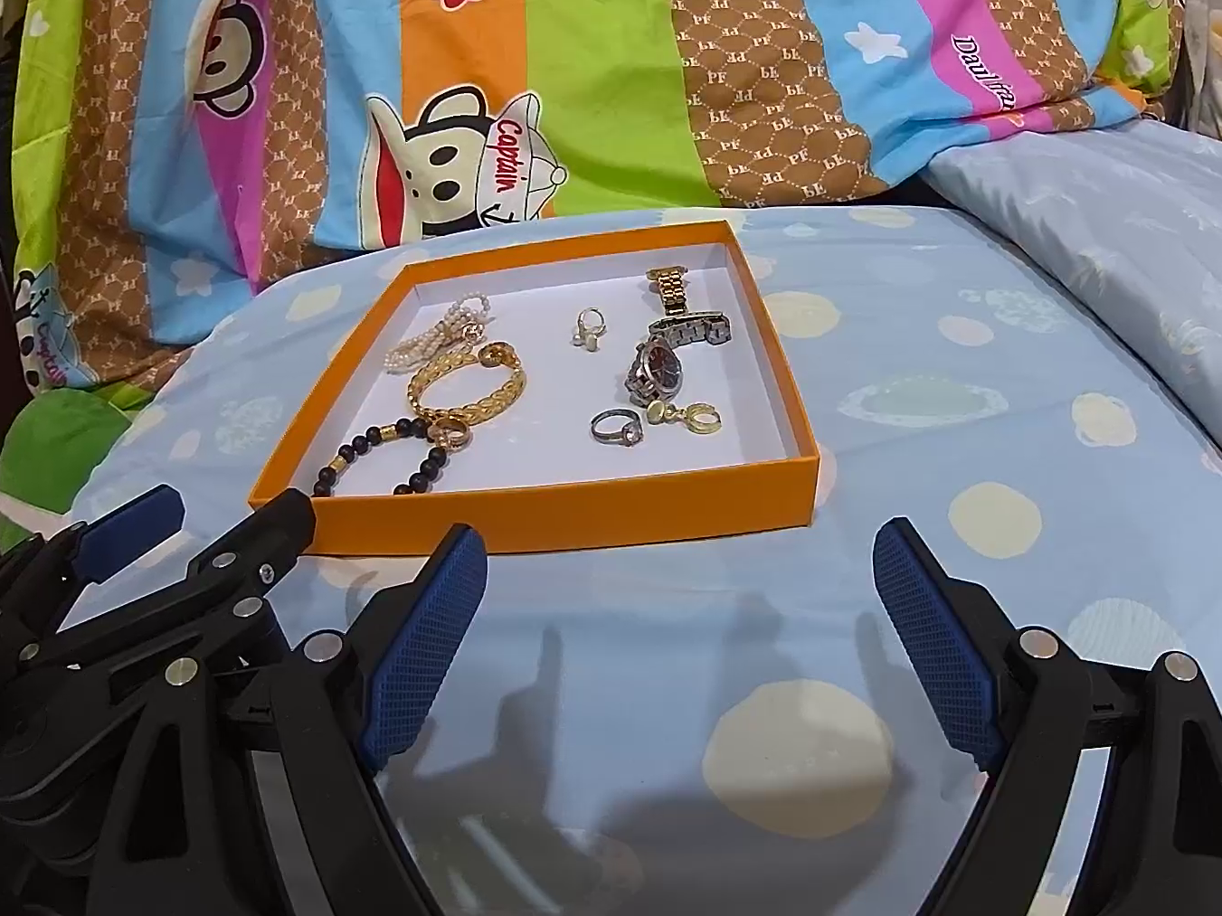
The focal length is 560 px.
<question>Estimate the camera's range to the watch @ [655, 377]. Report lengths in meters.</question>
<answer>Maybe 0.237 m.</answer>
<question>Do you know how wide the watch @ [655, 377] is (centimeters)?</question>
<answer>roughly 2.6 cm</answer>
